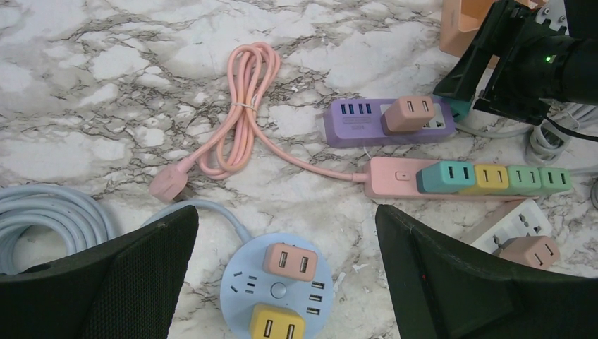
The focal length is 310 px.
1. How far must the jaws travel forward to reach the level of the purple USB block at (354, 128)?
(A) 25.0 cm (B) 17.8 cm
(B) 17.8 cm
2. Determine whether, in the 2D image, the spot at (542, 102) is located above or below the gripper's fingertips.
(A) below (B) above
(B) above
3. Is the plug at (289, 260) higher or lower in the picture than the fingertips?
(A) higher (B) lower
(B) lower
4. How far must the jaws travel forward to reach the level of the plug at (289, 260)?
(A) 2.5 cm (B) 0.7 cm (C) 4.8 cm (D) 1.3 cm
(A) 2.5 cm
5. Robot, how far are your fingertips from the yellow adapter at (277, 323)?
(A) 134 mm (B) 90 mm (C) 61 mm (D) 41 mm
(A) 134 mm
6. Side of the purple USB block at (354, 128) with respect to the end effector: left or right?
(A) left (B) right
(B) right
